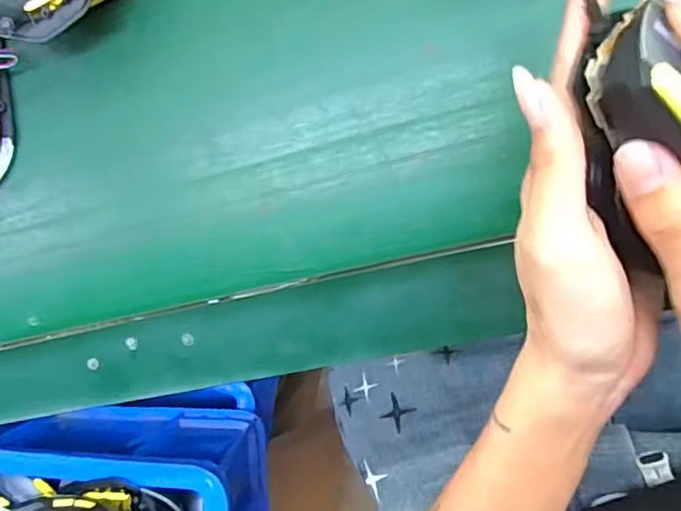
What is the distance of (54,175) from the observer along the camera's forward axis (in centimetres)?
35.7

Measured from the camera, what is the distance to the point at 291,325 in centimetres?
34.3

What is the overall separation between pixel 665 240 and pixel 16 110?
0.355 meters

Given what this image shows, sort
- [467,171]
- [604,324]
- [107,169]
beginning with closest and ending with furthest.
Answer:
[604,324], [467,171], [107,169]

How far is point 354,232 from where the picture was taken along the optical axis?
33.1 centimetres

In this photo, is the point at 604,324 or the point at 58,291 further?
the point at 58,291

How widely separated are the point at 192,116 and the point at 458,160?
153 millimetres

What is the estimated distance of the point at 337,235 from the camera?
1.088 feet

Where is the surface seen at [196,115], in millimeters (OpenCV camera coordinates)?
(-84, -82, 337)

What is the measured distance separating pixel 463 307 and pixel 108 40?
25.6 cm

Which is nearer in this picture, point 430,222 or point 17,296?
point 430,222

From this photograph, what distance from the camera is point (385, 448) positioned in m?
0.425

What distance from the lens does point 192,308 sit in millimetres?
356

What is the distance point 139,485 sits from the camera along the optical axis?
438mm

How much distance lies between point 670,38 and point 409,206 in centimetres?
15.2

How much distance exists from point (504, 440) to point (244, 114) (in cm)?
21.8

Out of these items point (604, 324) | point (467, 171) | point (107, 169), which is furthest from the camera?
point (107, 169)

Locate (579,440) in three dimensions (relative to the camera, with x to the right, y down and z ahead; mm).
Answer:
(103, 80, 262)

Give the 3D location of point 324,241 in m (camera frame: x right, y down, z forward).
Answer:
(-0.010, -0.008, 0.333)

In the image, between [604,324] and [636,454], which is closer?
[604,324]

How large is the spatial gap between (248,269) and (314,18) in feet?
0.477

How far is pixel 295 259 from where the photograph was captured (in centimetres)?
33.6

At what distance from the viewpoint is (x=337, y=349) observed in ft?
1.110
